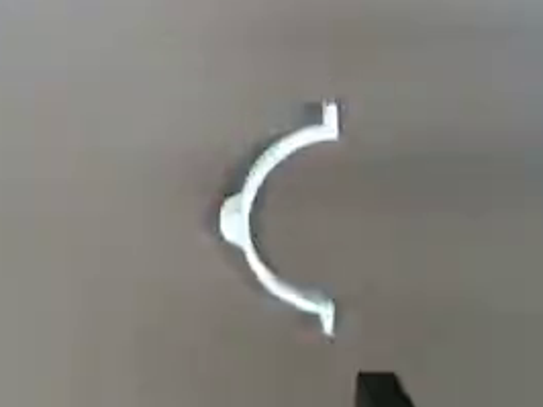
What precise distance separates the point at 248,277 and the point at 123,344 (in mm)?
95

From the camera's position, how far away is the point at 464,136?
524mm

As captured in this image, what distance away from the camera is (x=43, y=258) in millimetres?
513

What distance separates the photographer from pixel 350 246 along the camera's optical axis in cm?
53.4

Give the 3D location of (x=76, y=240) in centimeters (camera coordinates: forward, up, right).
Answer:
(51.2, -2.4, -12.8)

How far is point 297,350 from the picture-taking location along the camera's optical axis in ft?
1.797

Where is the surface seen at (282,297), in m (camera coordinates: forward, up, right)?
(0.535, -0.061, 0.006)

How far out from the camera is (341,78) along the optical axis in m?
0.506

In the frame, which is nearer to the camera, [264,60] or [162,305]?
[264,60]

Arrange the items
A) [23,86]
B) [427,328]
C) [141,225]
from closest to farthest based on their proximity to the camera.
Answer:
[23,86] → [141,225] → [427,328]

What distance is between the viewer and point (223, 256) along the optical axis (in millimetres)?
526

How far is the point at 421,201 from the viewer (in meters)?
0.532

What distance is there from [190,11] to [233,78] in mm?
50

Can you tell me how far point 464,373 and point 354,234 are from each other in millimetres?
124

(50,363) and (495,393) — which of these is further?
(495,393)

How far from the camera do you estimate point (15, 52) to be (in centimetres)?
47.8

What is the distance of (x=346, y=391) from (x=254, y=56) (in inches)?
9.23

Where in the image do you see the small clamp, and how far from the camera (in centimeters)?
(237, 219), 51.8 centimeters
